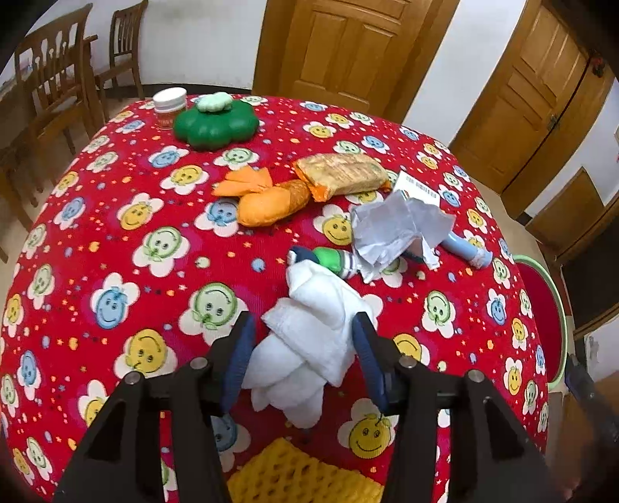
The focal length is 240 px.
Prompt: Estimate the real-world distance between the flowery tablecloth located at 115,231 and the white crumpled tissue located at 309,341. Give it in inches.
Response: 6.3

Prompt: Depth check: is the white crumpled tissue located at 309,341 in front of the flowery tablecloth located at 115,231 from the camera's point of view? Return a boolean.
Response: true

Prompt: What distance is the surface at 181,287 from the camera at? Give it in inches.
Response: 5.1

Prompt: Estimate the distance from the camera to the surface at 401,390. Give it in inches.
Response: 2.6

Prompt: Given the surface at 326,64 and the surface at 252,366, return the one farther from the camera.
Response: surface at 326,64

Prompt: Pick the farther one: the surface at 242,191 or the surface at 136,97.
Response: surface at 136,97

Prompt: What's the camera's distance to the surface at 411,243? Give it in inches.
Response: 5.5

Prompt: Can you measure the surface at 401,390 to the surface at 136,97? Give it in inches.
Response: 91.4

